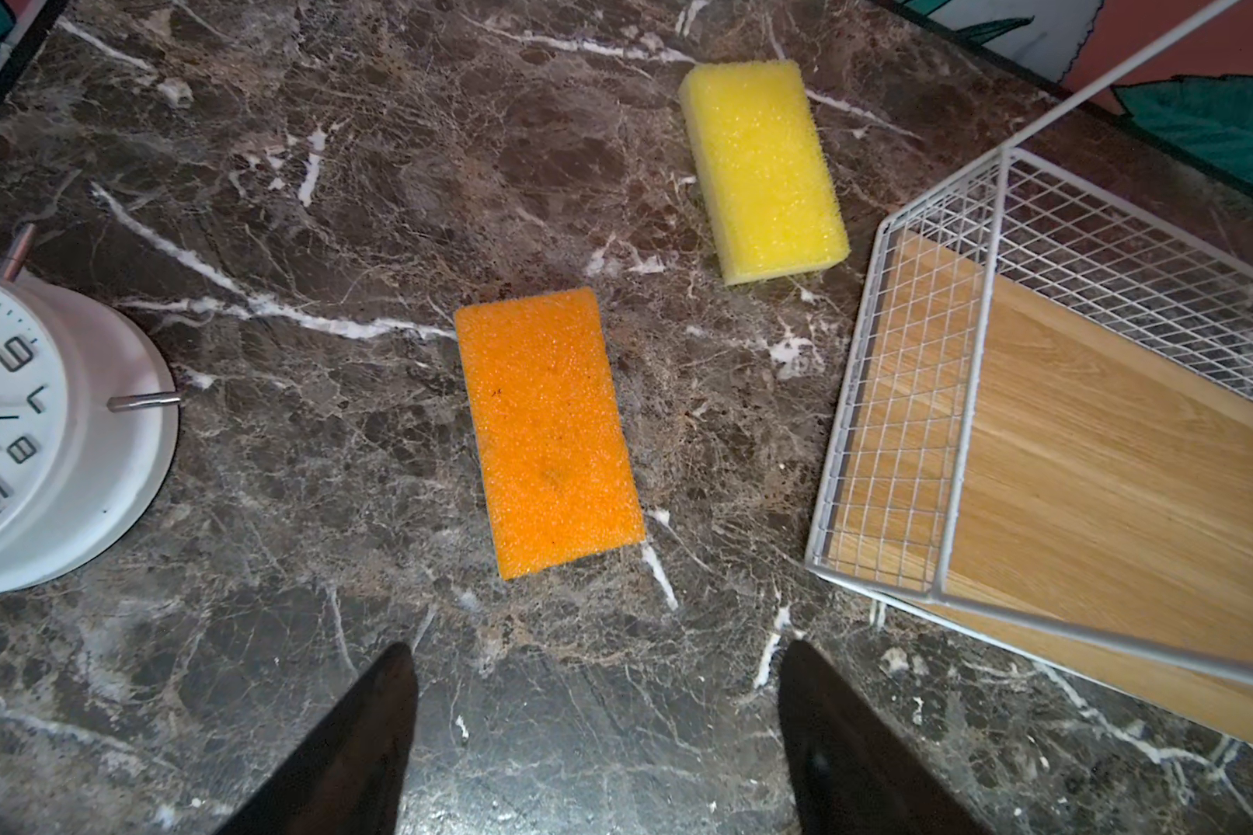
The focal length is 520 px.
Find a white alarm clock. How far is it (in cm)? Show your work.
Pixel: (10, 475)
Endpoints: (20, 248), (20, 587)
Apparent size = 587 - 248 = 339 px
Actual size: about 12.1 cm
Depth = focal length * actual size / apparent size = 520 * 12.1 / 339 = 18.6 cm
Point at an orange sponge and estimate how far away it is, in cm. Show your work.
Pixel: (554, 453)
Endpoints: (477, 445), (618, 418)
Apparent size = sqrt((618 - 477)^2 + (445 - 418)^2) = 144 px
Actual size: about 6.6 cm
Depth = focal length * actual size / apparent size = 520 * 6.6 / 144 = 23.8 cm
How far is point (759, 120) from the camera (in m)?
0.29
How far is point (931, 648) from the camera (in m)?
0.28
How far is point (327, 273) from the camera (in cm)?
25.4
